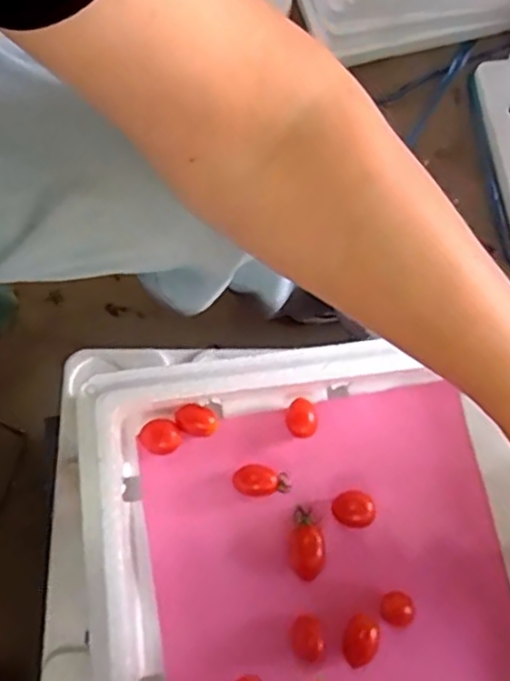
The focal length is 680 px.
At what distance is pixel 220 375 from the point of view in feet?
1.44

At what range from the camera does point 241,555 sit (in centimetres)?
45.5

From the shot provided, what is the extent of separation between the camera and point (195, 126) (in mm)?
249

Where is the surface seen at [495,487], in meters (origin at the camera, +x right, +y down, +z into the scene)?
(0.164, 0.099, 0.481)

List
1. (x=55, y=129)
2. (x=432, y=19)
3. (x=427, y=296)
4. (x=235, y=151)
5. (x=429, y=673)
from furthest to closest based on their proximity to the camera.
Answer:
(x=432, y=19)
(x=429, y=673)
(x=55, y=129)
(x=427, y=296)
(x=235, y=151)

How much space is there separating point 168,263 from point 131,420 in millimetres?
153

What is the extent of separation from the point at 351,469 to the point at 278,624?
107 mm

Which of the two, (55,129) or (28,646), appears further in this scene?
(28,646)

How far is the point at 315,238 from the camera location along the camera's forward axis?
0.29 metres

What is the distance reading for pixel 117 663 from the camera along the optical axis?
398 millimetres

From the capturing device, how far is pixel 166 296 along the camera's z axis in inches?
19.01

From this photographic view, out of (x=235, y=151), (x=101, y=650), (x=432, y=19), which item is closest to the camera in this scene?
(x=235, y=151)

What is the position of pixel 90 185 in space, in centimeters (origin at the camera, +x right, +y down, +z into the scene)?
(-8.2, -7.7, 32.8)

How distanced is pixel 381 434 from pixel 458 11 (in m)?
0.62

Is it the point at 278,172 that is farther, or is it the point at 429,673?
the point at 429,673

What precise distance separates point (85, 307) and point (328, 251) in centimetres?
53.2

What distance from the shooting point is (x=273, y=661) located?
1.450 feet

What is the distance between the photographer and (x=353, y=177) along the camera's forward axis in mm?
270

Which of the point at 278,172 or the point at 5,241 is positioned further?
the point at 5,241

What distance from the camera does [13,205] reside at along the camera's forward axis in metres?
0.34

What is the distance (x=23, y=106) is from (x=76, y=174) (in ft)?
0.17

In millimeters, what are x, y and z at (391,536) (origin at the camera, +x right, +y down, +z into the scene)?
(90, 128, 466)
